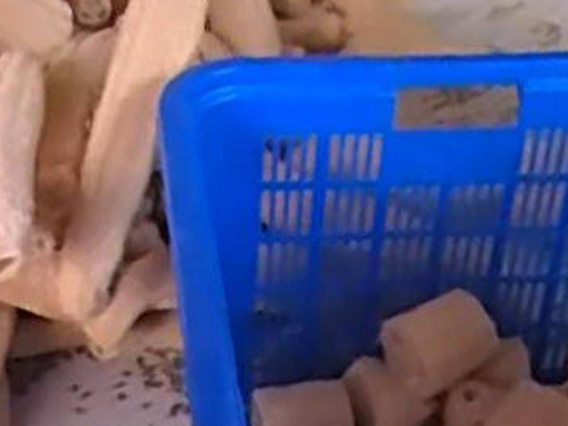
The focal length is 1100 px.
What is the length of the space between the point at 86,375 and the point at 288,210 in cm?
31.4

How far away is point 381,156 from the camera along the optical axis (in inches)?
44.22

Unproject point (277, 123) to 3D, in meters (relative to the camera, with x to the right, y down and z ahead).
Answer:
(-0.007, -0.089, 1.086)

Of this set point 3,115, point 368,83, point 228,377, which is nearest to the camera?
point 228,377

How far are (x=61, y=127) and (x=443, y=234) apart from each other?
413mm

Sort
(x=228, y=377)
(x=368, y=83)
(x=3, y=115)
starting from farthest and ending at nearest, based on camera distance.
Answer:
(x=368, y=83), (x=3, y=115), (x=228, y=377)

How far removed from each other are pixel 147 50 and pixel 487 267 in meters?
0.44

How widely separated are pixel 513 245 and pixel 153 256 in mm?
384

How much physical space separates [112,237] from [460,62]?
0.38 meters

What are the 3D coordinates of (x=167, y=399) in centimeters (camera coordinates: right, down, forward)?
(-13.0, 20.8, 123.3)

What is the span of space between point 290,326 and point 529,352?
0.867 feet

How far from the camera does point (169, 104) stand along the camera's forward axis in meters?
1.03

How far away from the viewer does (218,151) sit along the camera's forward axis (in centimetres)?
108.0

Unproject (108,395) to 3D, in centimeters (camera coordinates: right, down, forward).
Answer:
(-19.6, 20.3, 123.3)

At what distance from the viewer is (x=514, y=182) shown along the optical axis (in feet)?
3.79

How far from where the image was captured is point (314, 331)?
1.25 metres

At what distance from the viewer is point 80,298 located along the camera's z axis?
1021mm

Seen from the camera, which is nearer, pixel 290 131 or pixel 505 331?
pixel 290 131

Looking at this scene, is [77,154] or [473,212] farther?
[473,212]

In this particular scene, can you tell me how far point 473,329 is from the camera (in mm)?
1116

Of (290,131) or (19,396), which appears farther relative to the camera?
(19,396)

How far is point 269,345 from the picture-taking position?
1.26 metres

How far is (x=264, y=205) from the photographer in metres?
1.14
